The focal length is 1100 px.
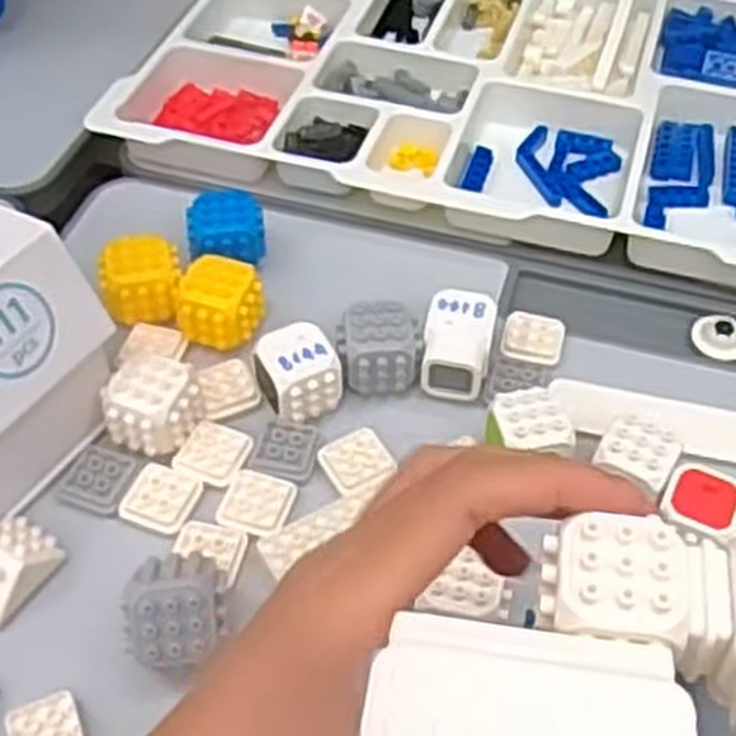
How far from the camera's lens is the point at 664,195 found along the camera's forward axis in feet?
1.918

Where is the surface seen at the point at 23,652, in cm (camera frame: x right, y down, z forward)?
(-12.7, 10.5, 41.7)

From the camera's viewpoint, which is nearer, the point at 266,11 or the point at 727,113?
the point at 727,113

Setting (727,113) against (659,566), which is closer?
(659,566)

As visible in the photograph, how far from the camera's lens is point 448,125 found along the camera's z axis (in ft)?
1.930

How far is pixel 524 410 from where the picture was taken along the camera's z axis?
1.496 feet

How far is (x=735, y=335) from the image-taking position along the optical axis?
0.520 metres

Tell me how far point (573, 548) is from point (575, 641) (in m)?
0.021

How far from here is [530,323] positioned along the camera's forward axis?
51.4cm

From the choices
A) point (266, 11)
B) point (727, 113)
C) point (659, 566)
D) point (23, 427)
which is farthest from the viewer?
point (266, 11)

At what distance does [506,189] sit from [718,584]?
14.28 inches

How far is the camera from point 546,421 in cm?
45.3

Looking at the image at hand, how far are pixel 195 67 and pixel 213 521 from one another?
12.18 inches

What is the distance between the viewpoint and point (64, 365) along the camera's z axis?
0.436 m

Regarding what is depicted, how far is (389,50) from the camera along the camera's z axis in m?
0.637

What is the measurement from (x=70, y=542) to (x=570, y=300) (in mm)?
260

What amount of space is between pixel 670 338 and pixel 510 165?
0.458 feet

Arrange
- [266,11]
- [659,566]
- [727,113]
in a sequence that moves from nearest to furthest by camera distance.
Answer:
1. [659,566]
2. [727,113]
3. [266,11]

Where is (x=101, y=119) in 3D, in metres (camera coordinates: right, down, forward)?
(-0.141, -0.132, 0.580)

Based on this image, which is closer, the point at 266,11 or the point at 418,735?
the point at 418,735

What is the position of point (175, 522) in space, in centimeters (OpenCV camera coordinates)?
(-7.7, 6.2, 44.8)

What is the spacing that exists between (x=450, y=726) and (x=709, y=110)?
0.483 meters

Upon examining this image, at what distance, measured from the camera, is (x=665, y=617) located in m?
0.249
